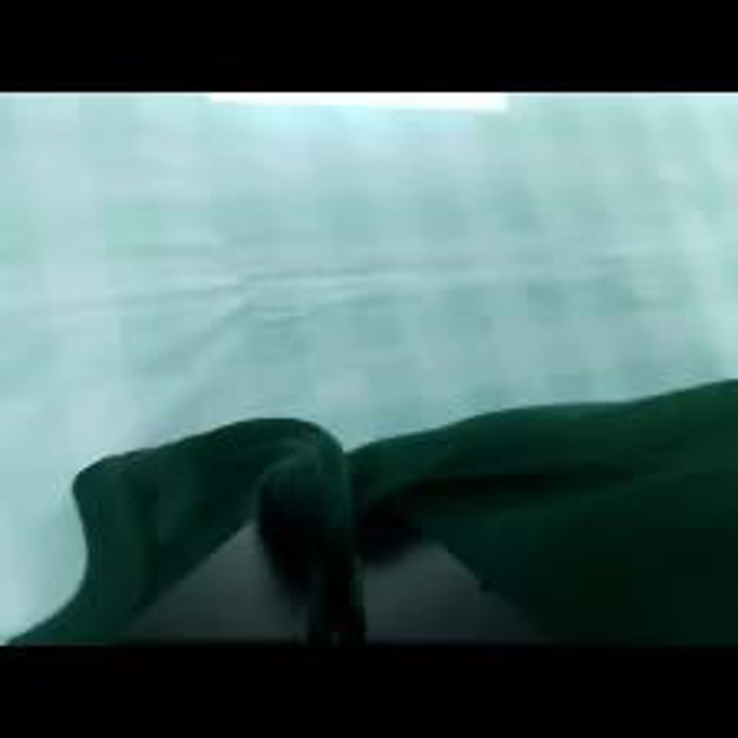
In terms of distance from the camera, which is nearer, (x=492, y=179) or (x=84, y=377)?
(x=84, y=377)

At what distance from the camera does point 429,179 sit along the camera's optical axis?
601 mm

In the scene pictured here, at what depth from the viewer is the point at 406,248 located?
1.887 feet

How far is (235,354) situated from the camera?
499 millimetres

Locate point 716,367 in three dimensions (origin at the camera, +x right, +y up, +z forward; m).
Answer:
(0.319, 0.012, 0.677)

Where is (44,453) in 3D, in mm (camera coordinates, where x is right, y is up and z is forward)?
(-164, -39, 433)

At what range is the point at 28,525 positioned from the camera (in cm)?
41.8

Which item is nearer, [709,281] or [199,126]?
[199,126]

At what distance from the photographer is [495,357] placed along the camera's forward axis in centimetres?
58.2

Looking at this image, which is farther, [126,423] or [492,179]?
[492,179]

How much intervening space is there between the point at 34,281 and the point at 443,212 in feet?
0.977

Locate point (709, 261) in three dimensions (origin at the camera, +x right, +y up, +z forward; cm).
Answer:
(32.8, 10.8, 70.9)

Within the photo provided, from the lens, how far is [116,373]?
464 mm

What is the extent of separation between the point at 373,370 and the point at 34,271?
8.74 inches

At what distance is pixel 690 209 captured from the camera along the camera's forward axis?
71.6cm

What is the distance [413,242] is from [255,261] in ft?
0.411

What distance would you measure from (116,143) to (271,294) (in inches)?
5.39

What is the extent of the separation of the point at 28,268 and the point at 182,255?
3.67 inches

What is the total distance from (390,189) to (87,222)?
22.0 centimetres

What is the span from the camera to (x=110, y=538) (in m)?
0.427

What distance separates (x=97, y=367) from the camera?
1.509ft
